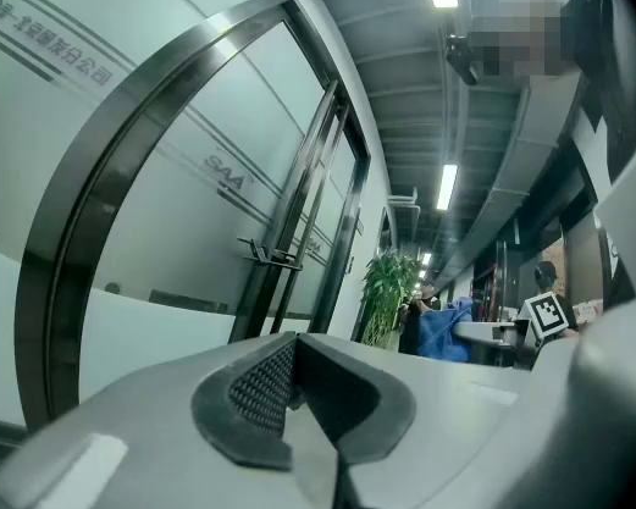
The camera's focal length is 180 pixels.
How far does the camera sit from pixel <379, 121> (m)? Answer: ~2.14 meters
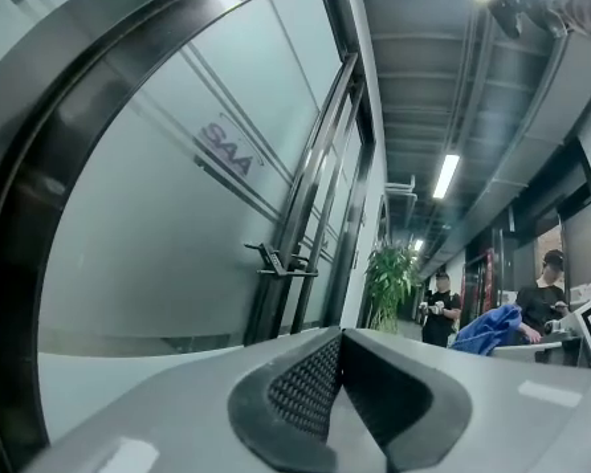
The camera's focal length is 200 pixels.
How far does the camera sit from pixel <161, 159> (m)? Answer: ~0.38 meters
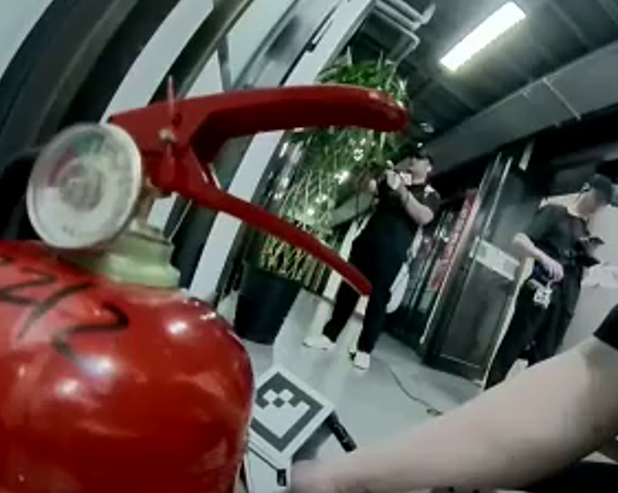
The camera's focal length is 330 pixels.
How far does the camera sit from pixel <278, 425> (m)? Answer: ~0.23 meters
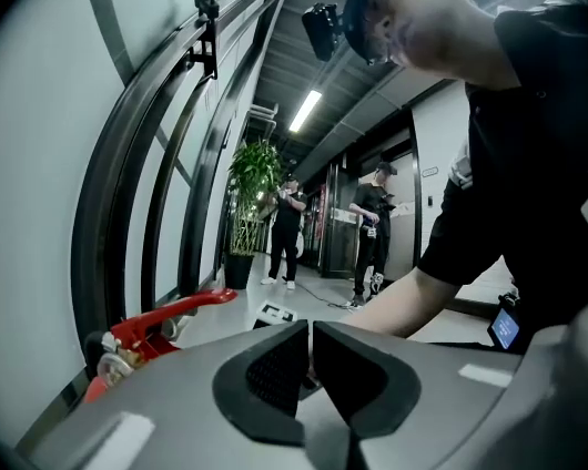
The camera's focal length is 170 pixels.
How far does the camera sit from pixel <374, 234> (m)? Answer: ~1.56 meters
